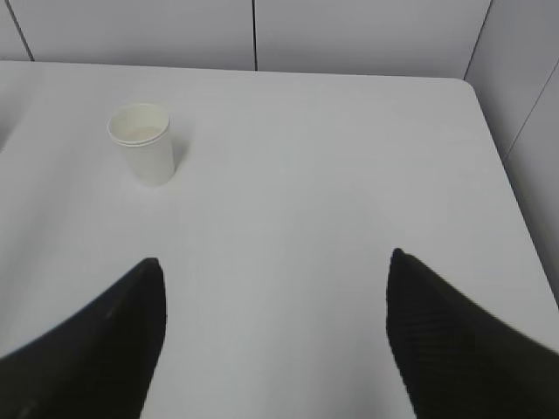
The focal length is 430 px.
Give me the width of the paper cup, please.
I'd estimate 6.1 cm.

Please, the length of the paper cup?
Probably 10.3 cm.

